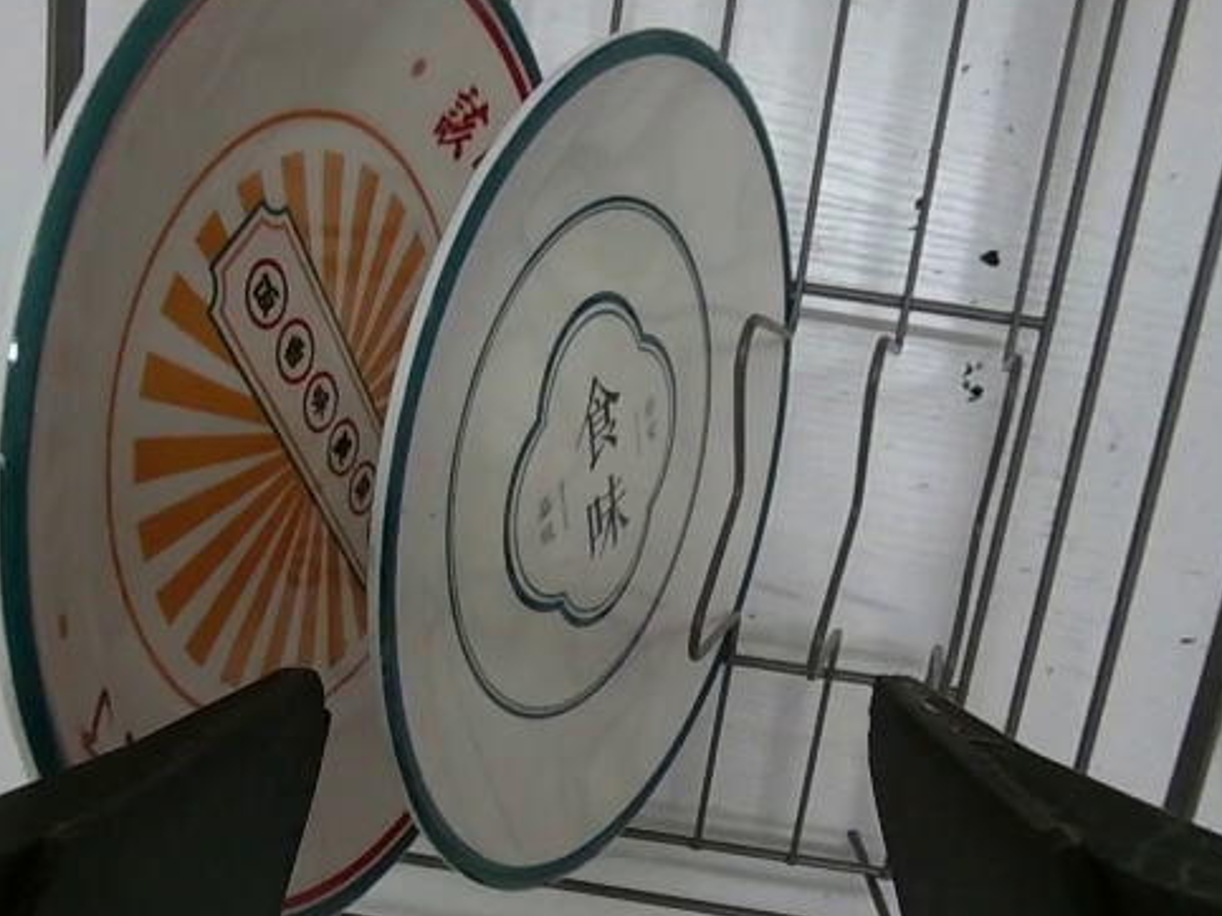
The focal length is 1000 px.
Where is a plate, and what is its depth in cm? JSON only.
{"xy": [557, 459], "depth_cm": 21.0}
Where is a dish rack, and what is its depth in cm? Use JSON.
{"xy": [1030, 315], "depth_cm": 29.6}
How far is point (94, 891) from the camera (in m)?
0.09
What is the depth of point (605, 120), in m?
0.18
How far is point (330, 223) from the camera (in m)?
0.20
